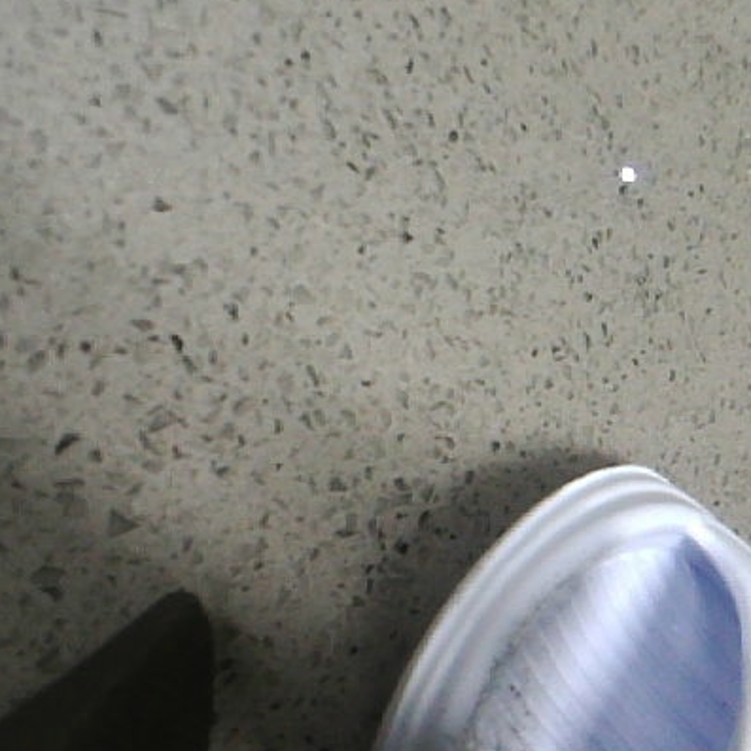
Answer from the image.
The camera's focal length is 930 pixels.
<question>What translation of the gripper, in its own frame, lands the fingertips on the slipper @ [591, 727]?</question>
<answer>0.018 m right, 0.040 m down, 0.037 m forward</answer>
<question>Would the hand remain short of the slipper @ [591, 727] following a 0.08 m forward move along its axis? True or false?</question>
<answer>False</answer>
